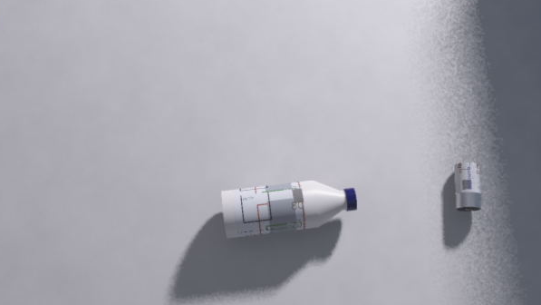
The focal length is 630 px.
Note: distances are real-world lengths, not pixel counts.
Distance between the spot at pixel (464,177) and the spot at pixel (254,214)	0.29 m
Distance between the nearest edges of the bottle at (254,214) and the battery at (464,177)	0.14 m
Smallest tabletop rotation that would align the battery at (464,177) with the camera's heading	2°
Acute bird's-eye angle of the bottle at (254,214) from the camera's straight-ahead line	83°
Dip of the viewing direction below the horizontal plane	74°
